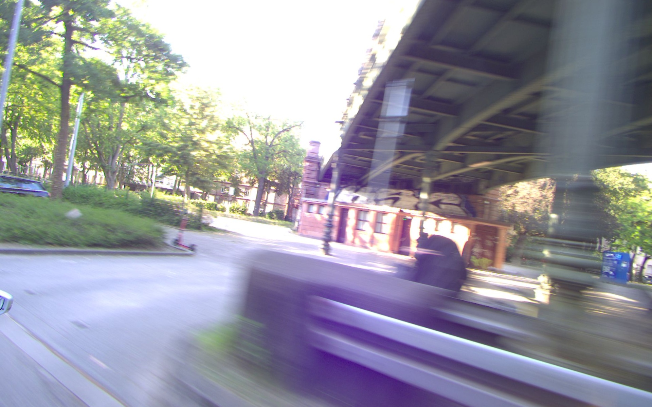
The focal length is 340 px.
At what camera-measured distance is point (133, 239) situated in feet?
28.4

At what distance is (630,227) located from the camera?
5.73 ft

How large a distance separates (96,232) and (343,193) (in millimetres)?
20160

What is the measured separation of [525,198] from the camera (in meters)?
26.5

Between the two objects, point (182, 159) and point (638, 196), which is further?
point (182, 159)

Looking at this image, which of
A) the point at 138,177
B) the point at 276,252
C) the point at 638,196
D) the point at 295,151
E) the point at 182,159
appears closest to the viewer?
the point at 638,196

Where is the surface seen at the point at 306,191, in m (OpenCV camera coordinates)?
(-1.76, -1.72, 28.11)

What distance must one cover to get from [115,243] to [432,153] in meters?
10.8

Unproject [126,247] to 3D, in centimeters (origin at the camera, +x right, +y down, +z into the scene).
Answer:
(-526, 87, 879)

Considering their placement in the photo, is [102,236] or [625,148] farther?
[102,236]

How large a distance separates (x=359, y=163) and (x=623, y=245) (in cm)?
2173

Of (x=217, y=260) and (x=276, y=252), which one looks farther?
(x=276, y=252)

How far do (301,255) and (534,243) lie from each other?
3678 centimetres

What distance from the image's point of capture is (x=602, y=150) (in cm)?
180

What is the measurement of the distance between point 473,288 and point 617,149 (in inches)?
99.2

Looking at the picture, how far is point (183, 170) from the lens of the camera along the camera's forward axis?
64.2ft

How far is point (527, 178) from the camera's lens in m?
17.6

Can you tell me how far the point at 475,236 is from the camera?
754 inches

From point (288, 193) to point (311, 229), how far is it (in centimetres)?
4033

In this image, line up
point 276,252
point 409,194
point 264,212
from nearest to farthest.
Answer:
1. point 276,252
2. point 409,194
3. point 264,212

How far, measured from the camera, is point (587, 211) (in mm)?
1790

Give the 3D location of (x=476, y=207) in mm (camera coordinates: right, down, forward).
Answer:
(9713, -331, 21788)

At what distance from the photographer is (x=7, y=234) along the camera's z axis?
7126 mm
